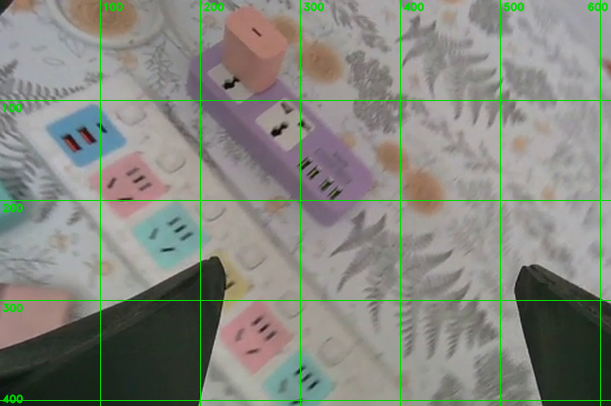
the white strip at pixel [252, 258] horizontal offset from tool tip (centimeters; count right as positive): -8.0
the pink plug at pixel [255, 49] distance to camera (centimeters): 33.8
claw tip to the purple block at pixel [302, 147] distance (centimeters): 24.2
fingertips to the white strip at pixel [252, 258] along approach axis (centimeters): 10.8
